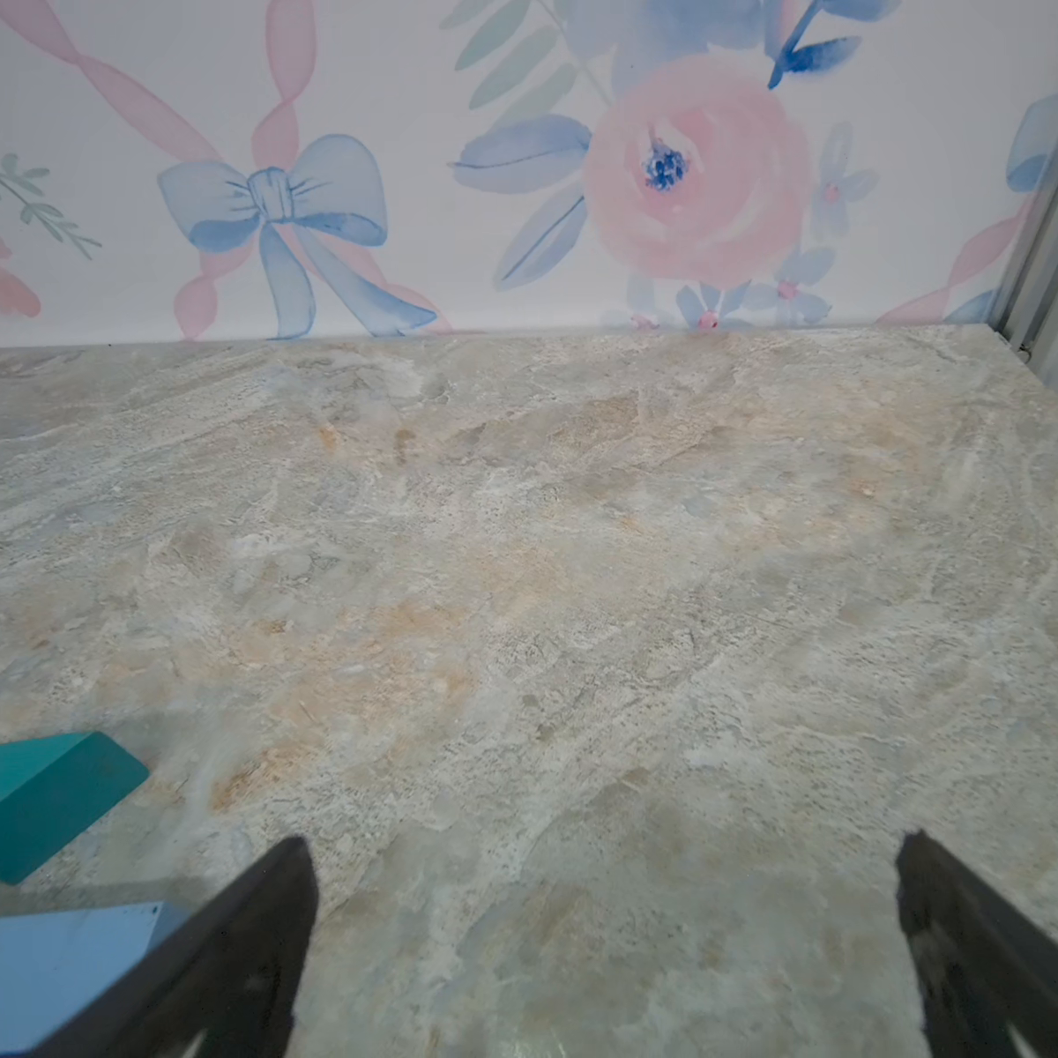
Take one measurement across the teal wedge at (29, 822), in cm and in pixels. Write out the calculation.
Physical size ≈ 3.8 cm
Edges: (17, 741), (37, 869)
Apparent size = √((37 - 17)² + (869 - 741)²) = 130 px
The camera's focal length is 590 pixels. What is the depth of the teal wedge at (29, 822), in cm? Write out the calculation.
Depth = focal length · physical size / apparent size = 590 · 3.8 / 130 = 17.2 cm
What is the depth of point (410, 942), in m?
0.17
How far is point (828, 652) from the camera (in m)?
0.23
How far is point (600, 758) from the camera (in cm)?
20.1
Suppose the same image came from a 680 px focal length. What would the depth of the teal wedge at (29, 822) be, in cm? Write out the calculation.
Depth = focal length · physical size / apparent size = 680 · 3.8 / 130 = 19.9 cm
